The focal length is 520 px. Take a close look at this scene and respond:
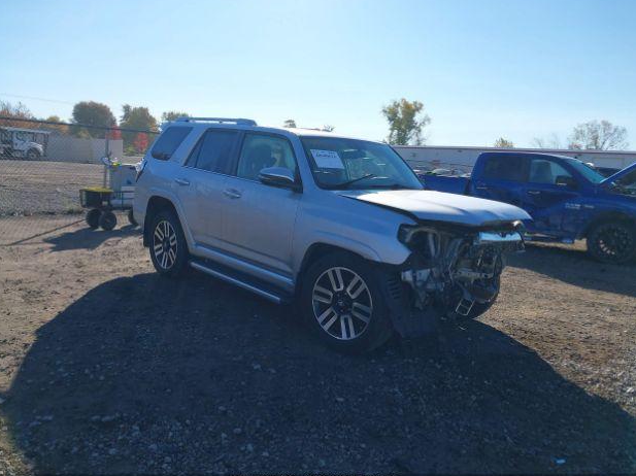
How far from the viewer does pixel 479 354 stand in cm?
471

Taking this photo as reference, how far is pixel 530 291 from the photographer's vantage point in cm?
732

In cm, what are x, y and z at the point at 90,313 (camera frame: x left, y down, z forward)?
(230, 77, 524)

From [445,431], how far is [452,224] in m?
1.58

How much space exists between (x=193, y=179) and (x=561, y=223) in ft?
24.5

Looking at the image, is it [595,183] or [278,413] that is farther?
[595,183]

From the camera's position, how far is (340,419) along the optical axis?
3485 mm

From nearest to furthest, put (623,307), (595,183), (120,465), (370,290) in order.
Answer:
(120,465) → (370,290) → (623,307) → (595,183)

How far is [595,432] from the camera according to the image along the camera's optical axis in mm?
3557

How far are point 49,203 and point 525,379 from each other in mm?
12140

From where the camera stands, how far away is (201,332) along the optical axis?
4.87 m

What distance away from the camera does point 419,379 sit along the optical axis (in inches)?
163

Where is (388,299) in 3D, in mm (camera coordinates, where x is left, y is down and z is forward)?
(-557, 487, 4114)

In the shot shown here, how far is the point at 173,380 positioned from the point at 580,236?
8762 millimetres

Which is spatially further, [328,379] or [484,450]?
[328,379]

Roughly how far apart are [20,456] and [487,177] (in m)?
10.2

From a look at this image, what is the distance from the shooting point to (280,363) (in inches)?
168

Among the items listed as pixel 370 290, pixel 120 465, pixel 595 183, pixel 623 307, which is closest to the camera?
pixel 120 465

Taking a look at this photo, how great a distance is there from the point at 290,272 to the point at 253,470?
7.51ft

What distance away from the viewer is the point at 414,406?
3.73m

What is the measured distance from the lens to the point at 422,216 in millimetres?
4069

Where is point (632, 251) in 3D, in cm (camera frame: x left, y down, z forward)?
(-573, 25, 943)

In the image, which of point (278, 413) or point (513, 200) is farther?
point (513, 200)
